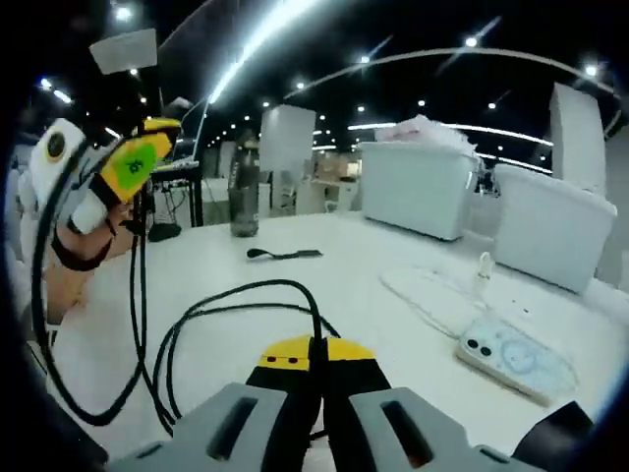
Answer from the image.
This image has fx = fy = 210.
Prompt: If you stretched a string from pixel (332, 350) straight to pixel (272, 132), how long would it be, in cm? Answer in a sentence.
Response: They're about 511.9 cm apart.

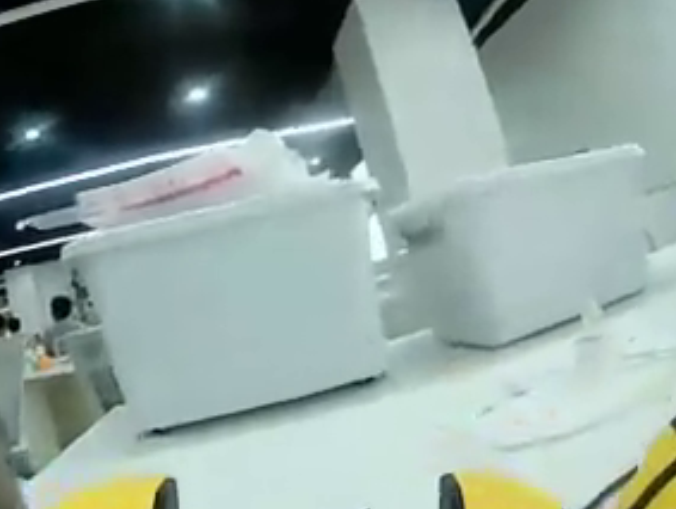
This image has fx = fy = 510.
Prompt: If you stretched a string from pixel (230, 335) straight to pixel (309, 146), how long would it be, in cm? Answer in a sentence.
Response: They're about 501.6 cm apart.

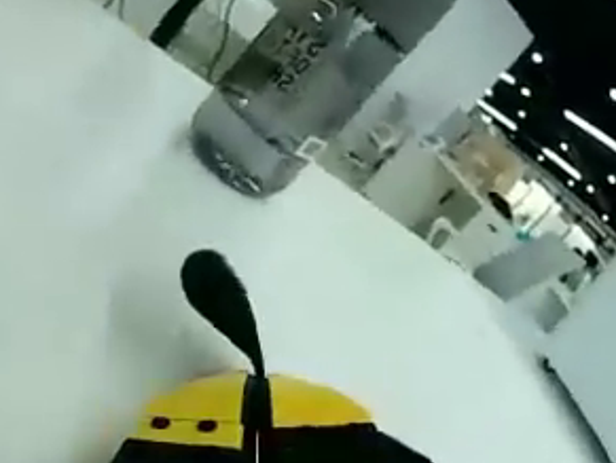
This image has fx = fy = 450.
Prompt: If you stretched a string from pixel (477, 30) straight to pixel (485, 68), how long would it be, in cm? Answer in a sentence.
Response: They're about 42.5 cm apart.

